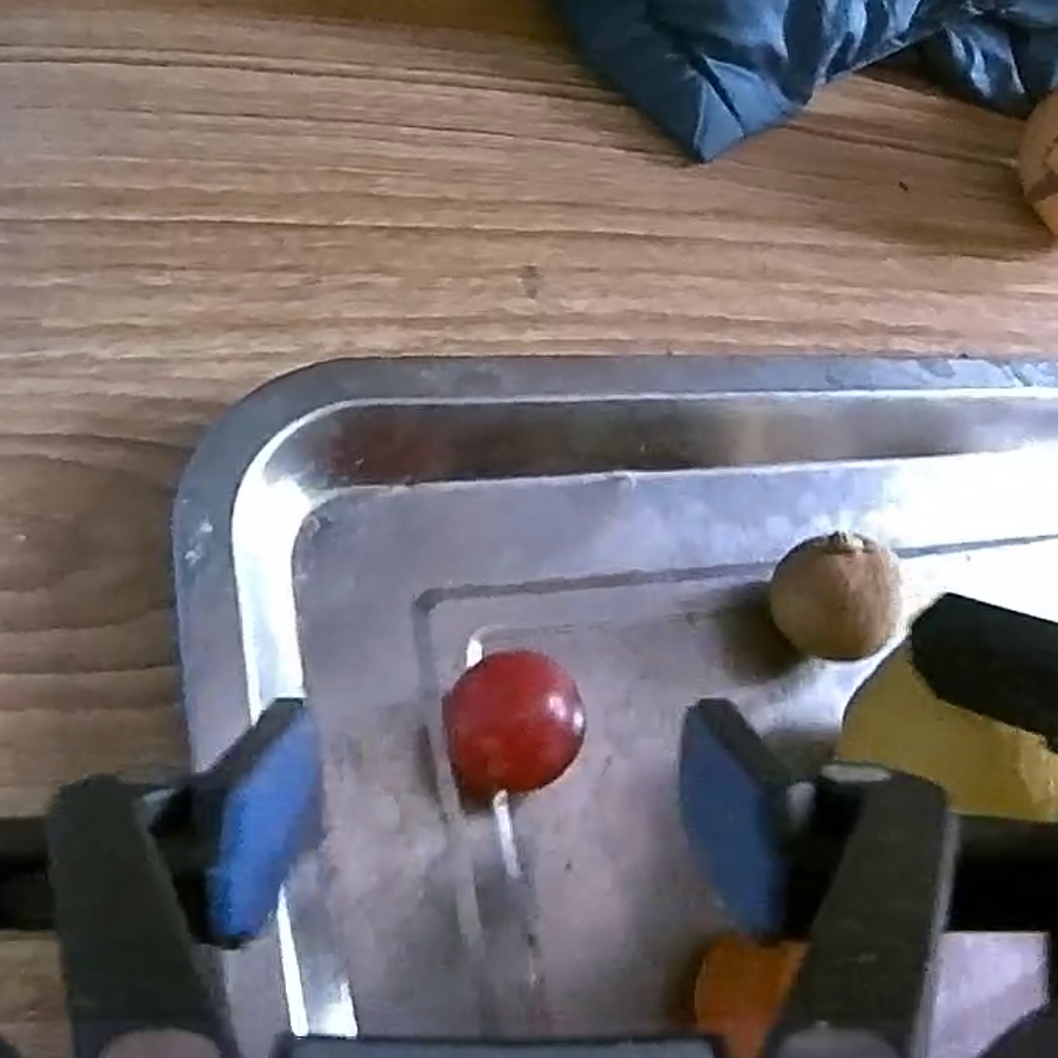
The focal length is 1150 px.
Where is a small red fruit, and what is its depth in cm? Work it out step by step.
Location: (515, 720)
Edges: (503, 651), (526, 792)
Size in the image = √((526 - 503)² + (792 - 651)²) = 143 px
Real size ≈ 2.5 cm
Distance from the camera = focal length · real size / size in the image = 1150 · 2.5 / 143 = 20.1 cm
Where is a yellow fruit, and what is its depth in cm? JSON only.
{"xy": [939, 741], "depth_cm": 18.1}
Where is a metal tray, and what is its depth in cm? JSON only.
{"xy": [241, 547], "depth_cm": 19.5}
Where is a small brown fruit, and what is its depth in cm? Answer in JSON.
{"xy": [830, 594], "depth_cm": 21.5}
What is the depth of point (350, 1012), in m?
0.173
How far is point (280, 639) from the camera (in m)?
0.199
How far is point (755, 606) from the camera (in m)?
0.233
